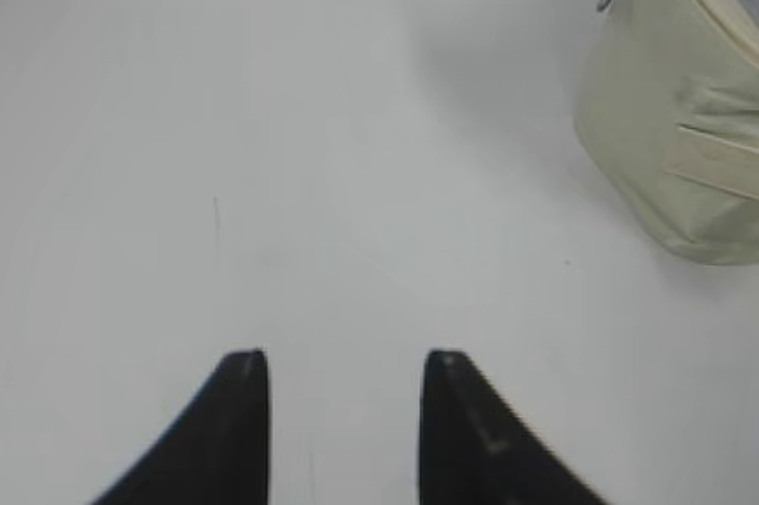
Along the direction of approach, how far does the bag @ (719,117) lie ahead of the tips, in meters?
About 0.297 m.
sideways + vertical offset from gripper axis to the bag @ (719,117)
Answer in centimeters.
18.3 cm to the right / 4.7 cm down.
